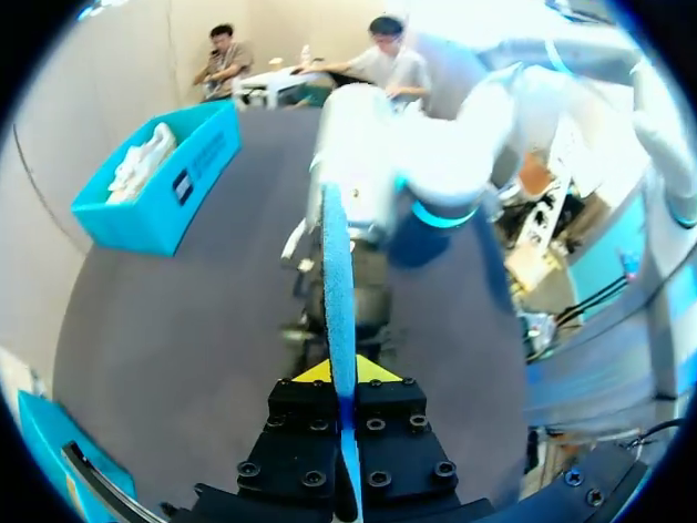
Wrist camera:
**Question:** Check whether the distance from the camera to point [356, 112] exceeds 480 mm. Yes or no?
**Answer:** No

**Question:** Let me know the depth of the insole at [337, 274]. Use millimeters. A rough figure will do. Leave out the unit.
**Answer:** 79

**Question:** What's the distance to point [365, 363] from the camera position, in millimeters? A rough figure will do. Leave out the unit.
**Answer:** 104

